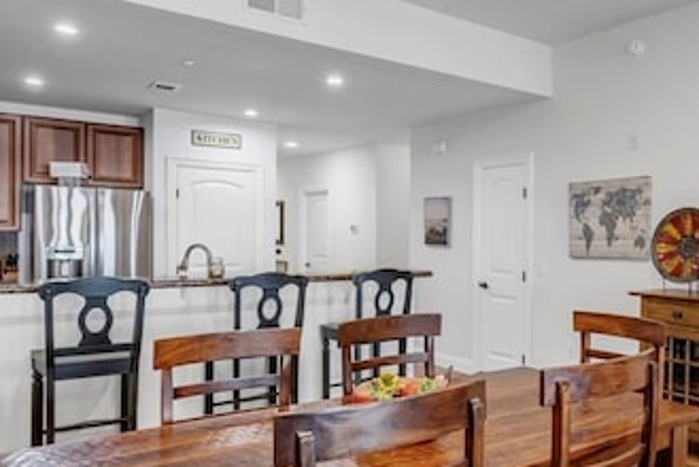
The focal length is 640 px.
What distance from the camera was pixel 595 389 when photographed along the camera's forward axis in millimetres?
1543

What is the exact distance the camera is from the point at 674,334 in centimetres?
354

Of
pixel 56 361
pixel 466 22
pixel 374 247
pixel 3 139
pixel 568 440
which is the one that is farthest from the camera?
pixel 374 247

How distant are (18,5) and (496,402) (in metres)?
3.07

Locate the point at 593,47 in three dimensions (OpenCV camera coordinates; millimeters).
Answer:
(1888, -1440, 4709)

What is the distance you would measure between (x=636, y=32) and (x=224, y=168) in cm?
424

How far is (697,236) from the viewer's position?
3818 mm

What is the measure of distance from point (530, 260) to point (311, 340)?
202 cm

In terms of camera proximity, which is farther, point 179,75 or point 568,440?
point 179,75

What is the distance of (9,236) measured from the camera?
6.68 metres

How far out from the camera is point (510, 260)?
18.0 feet

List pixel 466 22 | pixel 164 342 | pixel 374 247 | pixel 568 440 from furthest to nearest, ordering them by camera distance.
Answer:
pixel 374 247
pixel 466 22
pixel 164 342
pixel 568 440

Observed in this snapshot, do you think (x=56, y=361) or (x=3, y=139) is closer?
(x=56, y=361)

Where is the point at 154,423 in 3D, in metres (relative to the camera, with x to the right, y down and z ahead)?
(-1.06, 1.08, 3.97)

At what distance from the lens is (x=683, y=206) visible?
4.01 metres

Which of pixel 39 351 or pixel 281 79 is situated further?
pixel 281 79

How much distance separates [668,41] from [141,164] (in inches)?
200

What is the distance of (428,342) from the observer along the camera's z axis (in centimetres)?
257

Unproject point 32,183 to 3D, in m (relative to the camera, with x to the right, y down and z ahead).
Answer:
(-2.75, -0.45, 6.53)

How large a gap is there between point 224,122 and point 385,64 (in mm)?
2954

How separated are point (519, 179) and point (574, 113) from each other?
79cm

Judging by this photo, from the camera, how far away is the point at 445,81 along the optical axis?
4.75 metres

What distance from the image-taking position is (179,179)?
6659 millimetres
